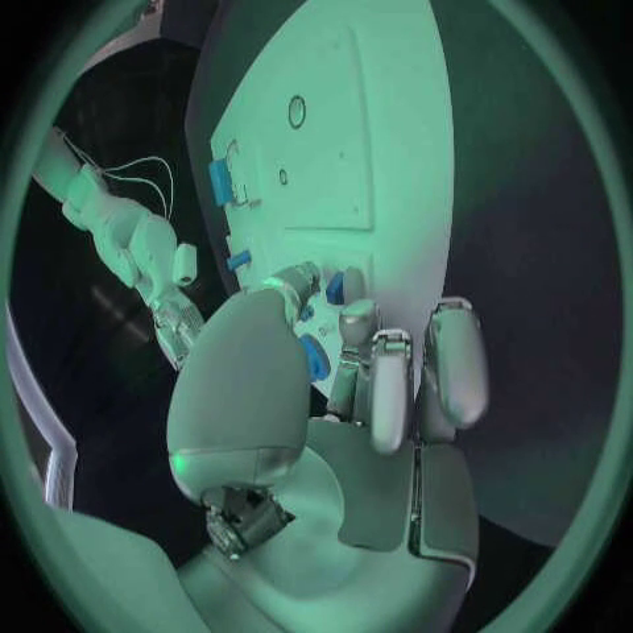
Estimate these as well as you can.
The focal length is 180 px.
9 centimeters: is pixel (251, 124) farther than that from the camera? yes
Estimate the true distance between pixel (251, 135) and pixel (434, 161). around 18.1 centimeters
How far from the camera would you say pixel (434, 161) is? around 7.0 centimeters
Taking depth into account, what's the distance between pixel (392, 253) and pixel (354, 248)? around 3.2 centimeters
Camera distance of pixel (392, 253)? around 11.4 centimeters
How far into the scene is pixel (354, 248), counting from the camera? around 13.4 centimeters
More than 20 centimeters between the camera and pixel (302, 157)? no
